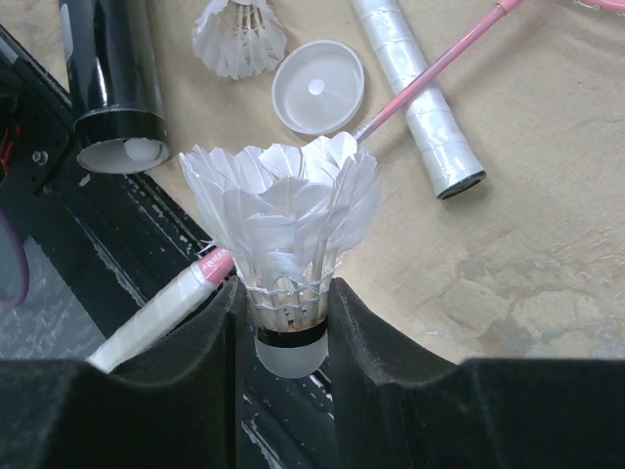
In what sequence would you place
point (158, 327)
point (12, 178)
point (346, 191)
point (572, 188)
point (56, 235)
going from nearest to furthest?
point (346, 191)
point (572, 188)
point (158, 327)
point (56, 235)
point (12, 178)

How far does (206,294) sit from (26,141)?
0.848ft

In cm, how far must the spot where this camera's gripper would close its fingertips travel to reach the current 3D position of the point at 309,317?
2.2

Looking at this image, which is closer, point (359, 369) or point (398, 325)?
point (359, 369)

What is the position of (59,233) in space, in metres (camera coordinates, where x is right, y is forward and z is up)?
(-0.227, 0.368, 0.001)

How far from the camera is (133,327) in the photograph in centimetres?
30.0

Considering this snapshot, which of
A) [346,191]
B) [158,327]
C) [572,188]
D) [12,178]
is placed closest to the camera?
[346,191]

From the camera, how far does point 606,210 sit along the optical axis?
241mm

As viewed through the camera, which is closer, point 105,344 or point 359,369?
point 359,369

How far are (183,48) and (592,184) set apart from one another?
0.310 m

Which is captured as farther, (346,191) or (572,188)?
(572,188)

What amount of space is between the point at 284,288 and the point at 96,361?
0.850ft

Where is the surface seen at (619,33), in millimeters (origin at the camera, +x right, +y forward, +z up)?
(173, 246, 113)

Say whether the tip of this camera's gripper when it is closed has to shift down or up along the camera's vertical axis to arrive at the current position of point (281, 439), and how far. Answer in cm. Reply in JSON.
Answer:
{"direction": "down", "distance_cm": 12.2}

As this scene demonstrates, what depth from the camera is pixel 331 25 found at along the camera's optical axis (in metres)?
0.304

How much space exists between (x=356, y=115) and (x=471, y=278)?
0.426 ft

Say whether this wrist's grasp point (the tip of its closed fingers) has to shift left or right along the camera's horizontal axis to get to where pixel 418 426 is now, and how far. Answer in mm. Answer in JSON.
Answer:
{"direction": "right", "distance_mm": 20}

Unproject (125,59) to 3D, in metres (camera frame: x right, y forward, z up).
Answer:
(-0.137, 0.305, 0.129)

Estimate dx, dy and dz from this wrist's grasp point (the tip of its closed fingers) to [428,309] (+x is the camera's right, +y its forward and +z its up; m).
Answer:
(0.081, 0.118, -0.029)

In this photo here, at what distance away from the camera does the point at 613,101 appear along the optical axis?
0.801 ft

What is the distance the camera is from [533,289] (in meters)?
0.249

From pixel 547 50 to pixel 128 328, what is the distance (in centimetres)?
33.0

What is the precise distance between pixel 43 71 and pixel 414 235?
0.387m

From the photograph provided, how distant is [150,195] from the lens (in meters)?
0.343

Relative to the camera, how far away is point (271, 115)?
314 mm

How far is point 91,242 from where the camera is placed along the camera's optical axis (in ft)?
1.164

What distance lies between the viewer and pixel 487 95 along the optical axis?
266mm
